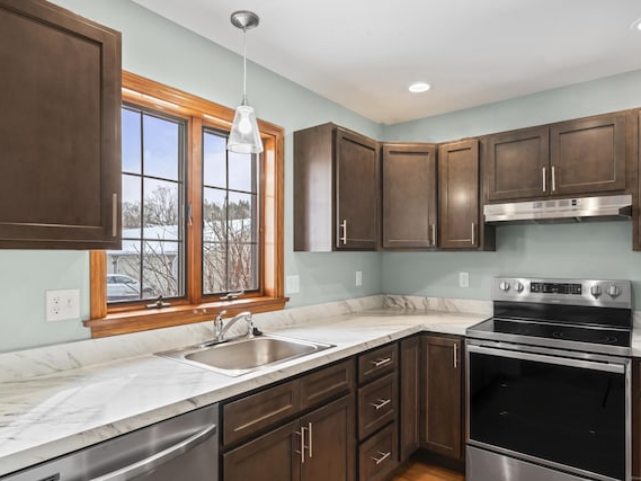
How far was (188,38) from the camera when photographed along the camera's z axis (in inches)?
82.5

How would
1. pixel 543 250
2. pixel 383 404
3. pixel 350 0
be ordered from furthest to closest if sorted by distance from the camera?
pixel 543 250, pixel 383 404, pixel 350 0

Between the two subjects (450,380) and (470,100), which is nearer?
(450,380)

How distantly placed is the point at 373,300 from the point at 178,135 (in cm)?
205

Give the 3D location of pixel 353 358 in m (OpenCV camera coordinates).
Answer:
(0.16, 0.60, 2.12)

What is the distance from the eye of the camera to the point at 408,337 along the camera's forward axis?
259 centimetres

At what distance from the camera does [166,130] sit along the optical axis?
2.13 m

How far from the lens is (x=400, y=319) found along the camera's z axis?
2892 mm

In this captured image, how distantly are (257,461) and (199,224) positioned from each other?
119cm

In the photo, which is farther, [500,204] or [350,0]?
[500,204]

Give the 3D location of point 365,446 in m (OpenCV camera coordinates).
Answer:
(0.24, 1.10, 2.23)

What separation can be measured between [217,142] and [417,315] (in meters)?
1.84

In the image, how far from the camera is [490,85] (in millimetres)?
2822

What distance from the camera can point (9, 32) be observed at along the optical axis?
118 cm

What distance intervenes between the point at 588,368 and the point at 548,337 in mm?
235

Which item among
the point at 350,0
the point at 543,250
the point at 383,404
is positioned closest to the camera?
the point at 350,0

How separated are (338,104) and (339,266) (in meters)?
1.22

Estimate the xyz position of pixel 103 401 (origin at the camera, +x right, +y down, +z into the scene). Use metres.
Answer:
(-0.68, 0.50, 1.28)

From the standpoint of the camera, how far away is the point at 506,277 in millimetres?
3010

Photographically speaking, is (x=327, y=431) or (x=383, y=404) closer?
(x=327, y=431)

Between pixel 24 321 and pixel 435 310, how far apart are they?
272 centimetres

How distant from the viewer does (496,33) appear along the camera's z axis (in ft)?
7.06

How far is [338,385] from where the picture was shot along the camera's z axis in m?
2.01
